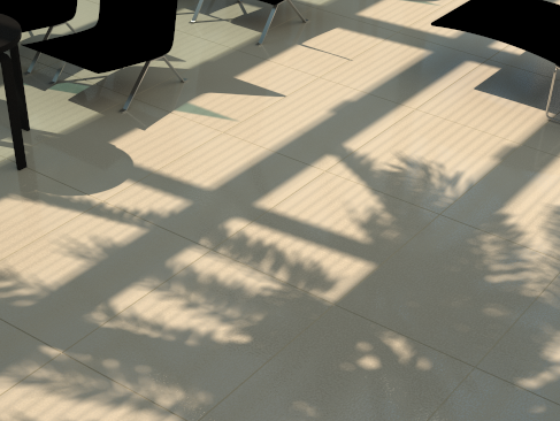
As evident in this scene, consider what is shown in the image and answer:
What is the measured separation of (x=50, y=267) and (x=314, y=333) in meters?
1.50

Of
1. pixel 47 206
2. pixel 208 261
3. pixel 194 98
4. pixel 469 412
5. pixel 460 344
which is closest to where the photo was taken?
pixel 469 412

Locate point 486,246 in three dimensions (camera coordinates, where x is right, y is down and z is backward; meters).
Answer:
(1.18, 0.21, -5.70)

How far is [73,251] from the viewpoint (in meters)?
5.54

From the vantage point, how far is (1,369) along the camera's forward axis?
468cm

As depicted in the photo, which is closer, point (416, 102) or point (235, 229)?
point (235, 229)

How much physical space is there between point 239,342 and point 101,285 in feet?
2.83

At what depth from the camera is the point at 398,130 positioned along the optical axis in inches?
271

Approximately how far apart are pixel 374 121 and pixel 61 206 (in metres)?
2.27

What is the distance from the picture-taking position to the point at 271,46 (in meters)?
8.03

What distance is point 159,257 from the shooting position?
5.52 metres

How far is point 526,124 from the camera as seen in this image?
23.0 ft

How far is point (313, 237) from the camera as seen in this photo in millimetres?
5729

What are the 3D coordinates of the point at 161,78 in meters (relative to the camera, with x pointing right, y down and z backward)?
(-0.86, -0.94, -7.47)

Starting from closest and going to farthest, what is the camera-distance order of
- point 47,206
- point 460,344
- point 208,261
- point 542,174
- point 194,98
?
point 460,344
point 208,261
point 47,206
point 542,174
point 194,98

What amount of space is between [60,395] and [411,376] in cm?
164

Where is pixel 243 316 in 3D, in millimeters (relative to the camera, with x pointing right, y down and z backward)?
(-187, 543, -5077)

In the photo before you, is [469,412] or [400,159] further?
[400,159]

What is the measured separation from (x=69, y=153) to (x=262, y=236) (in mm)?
1529

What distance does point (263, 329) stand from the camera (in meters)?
4.99

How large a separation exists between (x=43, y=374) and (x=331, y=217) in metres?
2.02

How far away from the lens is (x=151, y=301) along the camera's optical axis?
517cm

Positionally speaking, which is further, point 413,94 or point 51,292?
point 413,94
